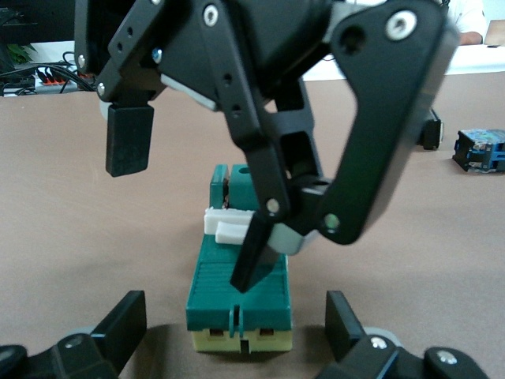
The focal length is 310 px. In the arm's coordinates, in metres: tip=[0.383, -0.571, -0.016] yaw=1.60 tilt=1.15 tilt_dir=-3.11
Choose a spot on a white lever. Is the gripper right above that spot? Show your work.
White lever: pixel (226, 223)
Spot straight below the gripper: (235, 308)
Offset right in the image ≈ -0.001 m
Offset up in the image ≈ 0.006 m
Image right, in the arm's axes = (cos(yaw), sin(yaw)) = (cos(1.60), sin(1.60)) = (-0.029, 1.000)
Image up, in the arm's axes = (-sin(yaw), cos(yaw)) = (-1.000, -0.029)
Move = offset right × image right + offset up × image up = -0.001 × (-0.029, 1.000) + 0.006 × (-1.000, -0.029) = (-0.006, -0.001) m
New position = tip + move = (0.383, -0.571) + (-0.006, -0.001) = (0.377, -0.572) m
Distance to move = √((-0.006)² + (-0.001)²) = 0.006 m
Lined up (within 0.02 m)? 0.006 < 0.02, so yes
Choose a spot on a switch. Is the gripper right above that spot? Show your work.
Switch: pixel (217, 286)
Spot straight below the gripper: (235, 308)
Offset right in the image ≈ -0.005 m
Offset up in the image ≈ -0.018 m, ignoring height (the point only appears above the landing spot because of the viewpoint)
Image right, in the arm's axes = (cos(yaw), sin(yaw)) = (cos(1.60), sin(1.60)) = (-0.029, 1.000)
Image up, in the arm's axes = (-sin(yaw), cos(yaw)) = (-1.000, -0.029)
Move = offset right × image right + offset up × image up = -0.005 × (-0.029, 1.000) + (-0.018) × (-1.000, -0.029) = (0.018, -0.004) m
New position = tip + move = (0.383, -0.571) + (0.018, -0.004) = (0.401, -0.575) m
Distance to move = √(0.018² + (-0.004)²) = 0.018 m
Lined up (within 0.02 m)? 0.018 < 0.02, so yes
